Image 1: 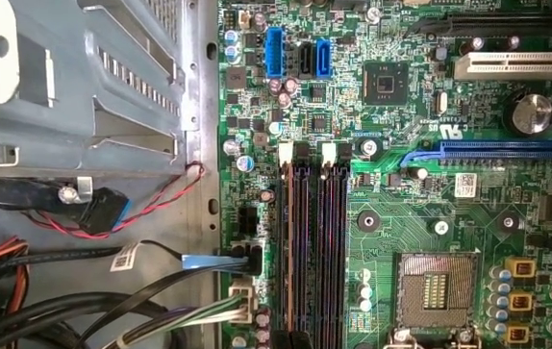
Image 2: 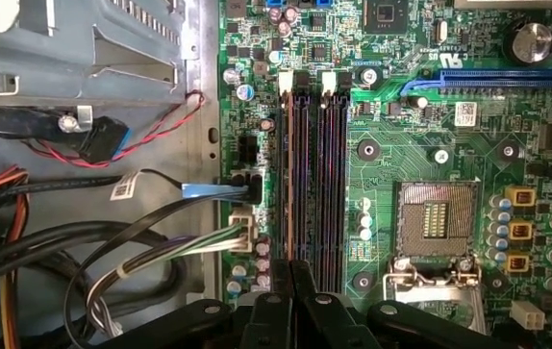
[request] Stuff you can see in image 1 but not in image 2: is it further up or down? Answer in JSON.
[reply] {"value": "up"}
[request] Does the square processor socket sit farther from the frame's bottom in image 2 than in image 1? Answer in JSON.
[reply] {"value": "yes"}
